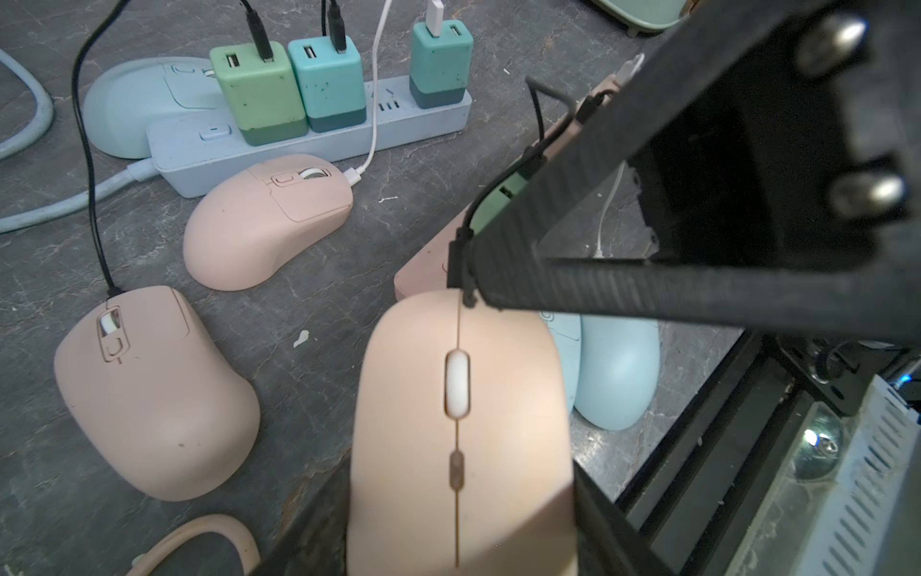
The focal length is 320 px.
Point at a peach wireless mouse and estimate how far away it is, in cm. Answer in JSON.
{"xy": [462, 495], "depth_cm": 7.5}
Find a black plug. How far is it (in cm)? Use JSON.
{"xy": [260, 39], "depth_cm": 17.8}
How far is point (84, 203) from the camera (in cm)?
20.3
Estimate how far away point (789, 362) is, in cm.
25.1
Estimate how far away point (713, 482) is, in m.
0.210
